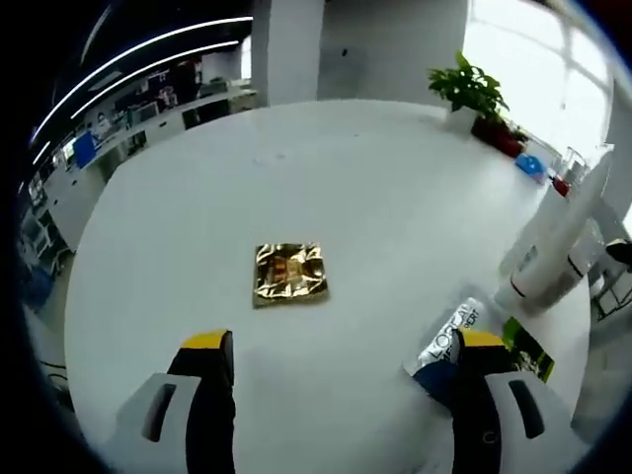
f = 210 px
viewer distance to the small gold foil packet at (288, 269) - 17.7 centimetres
the small gold foil packet at (288, 269) grasp width - 6.1 centimetres
